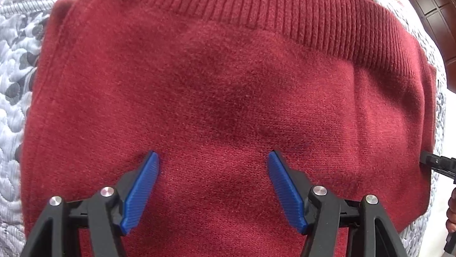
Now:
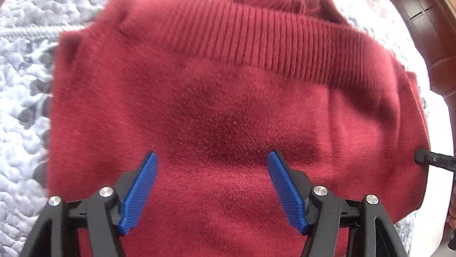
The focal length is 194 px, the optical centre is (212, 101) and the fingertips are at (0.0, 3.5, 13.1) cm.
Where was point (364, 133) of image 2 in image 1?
[390, 122]
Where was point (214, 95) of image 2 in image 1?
[221, 61]
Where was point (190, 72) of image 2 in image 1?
[193, 35]
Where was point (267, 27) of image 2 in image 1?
out of view
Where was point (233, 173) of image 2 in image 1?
[243, 162]
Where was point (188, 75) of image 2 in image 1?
[191, 39]
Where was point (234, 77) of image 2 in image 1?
[247, 42]
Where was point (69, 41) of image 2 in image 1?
[60, 8]
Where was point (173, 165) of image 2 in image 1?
[166, 149]
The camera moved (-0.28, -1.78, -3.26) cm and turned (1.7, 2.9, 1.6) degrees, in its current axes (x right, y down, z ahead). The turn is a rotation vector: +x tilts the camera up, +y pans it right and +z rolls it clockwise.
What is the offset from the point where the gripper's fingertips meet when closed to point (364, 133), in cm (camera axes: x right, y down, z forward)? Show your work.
Match in image 1: (390, 122)
Lens distortion: too large to triangulate
Depth ≈ 17.9 cm
Right of the camera ≈ 18.4 cm
Down from the camera ≈ 3.8 cm
From the fingertips = (right, down, depth) − fingertips = (18.4, 3.8, 17.9) − (0.0, 3.5, 13.1) = (18.4, 0.3, 4.8) cm
Between the fingers? no
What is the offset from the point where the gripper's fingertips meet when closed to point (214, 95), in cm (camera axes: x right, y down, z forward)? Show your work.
Match in image 1: (221, 61)
Lens distortion: small
Without the rotation = (221, 61) rotated by (-1.7, -2.9, -1.6) degrees = (210, 67)
Parallax in y = 67 − 95 = -28 px
Pixels from centre = 67 − 101 = -34 px
Depth = (focal length × move down − pixels from centre × move ahead) ÷ parallax = (194 × (-1.78) − (-34) × (-3.26)) ÷ (-28) = (-345.32 − 110.84) ÷ (-28) = -456.16 ÷ (-28) = 16.3 cm
Right of the camera = (x − centre x) × depth ÷ focal length = (214 − 212) × 16.3 ÷ 194 = 0.2 cm
Down from the camera = (y − centre y) × depth ÷ focal length = (95 − 101) × 16.3 ÷ 194 = -0.5 cm
From the fingertips = (right, down, depth) − fingertips = (0.2, -0.5, 16.3) − (0.0, 3.5, 13.1) = (0.2, -4.0, 3.2) cm
Between the fingers? no
